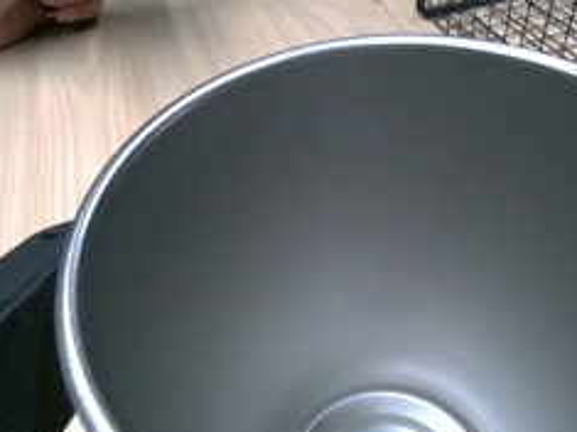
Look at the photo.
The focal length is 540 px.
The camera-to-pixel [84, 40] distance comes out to thirty-five centimetres.
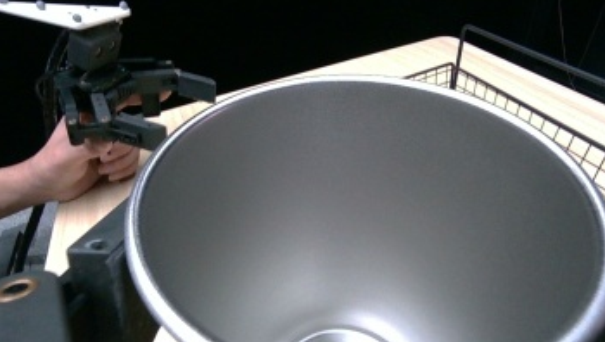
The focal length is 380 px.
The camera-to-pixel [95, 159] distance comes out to thirty-nine centimetres.
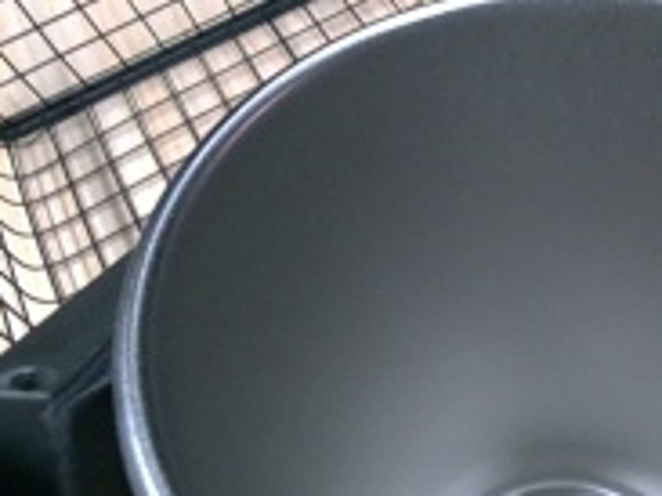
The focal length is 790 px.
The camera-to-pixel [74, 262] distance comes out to twenty-four centimetres.
